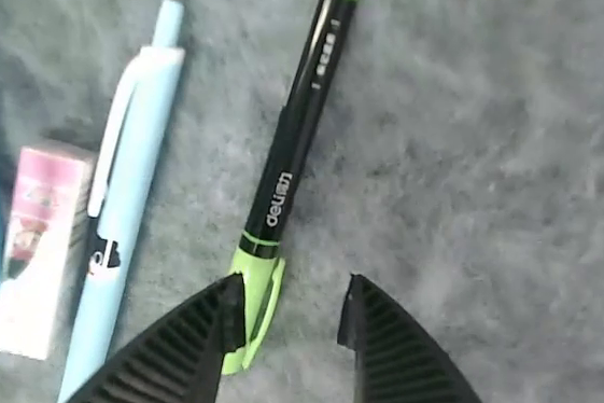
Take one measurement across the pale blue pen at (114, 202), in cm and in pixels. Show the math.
Real size ≈ 1.4 cm
Opposite edges: (91, 197), (144, 210)
Size in the image = √((144 - 91)² + (210 - 197)²) = 55 px
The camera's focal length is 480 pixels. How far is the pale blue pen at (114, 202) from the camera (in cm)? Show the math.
Distance from the camera = focal length × real size / size in the image = 480 × 1.4 / 55 = 12.2 cm
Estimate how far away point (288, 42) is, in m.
0.128
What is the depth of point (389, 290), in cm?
14.4
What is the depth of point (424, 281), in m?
0.143
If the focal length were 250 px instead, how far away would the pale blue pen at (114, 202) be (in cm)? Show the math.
Distance from the camera = focal length × real size / size in the image = 250 × 1.4 / 55 = 6.4 cm
